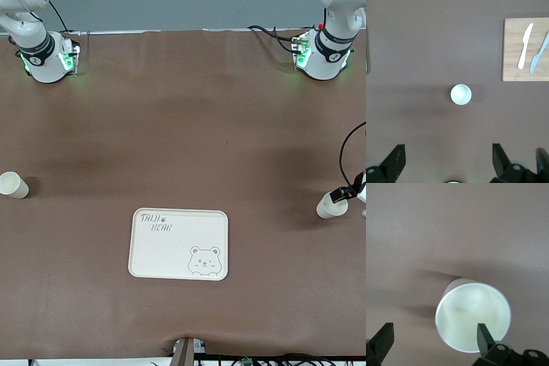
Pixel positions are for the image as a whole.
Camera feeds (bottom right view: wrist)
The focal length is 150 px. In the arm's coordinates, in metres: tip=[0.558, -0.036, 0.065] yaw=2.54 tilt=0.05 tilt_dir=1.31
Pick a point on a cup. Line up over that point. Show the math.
Cup: at (473, 315)
Where the gripper would land: (437, 308)
Error right in the image ≈ 0.053 m
Error up in the image ≈ -0.003 m
Image right, in the arm's axes = (cos(yaw), sin(yaw)) = (cos(2.54), sin(2.54)) = (-0.824, 0.566)
Image up, in the arm's axes = (-sin(yaw), cos(yaw)) = (-0.566, -0.824)
Move = error right × image right + error up × image up = 0.053 × (-0.824, 0.566) + (-0.003) × (-0.566, -0.824) = (-0.042, 0.032) m
Target = tip + move = (0.558, -0.036) + (-0.042, 0.032) = (0.516, -0.004) m
Distance to move = √((-0.042)² + 0.032²) = 0.053 m
Lined up before moving (within 0.02 m)? 0.053 ≥ 0.02, so no
